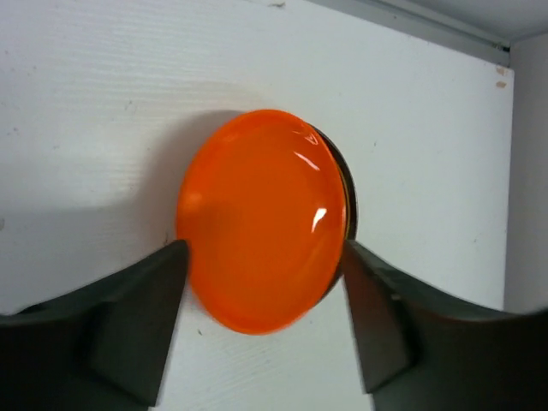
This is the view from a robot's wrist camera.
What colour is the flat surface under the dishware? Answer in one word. White
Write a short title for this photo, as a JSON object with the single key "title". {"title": "Glossy orange dish on a white surface"}
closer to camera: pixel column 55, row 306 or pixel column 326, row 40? pixel column 55, row 306
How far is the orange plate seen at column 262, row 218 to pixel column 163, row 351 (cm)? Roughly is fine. around 14 centimetres
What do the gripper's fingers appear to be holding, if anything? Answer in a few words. Nothing; the fingers are open
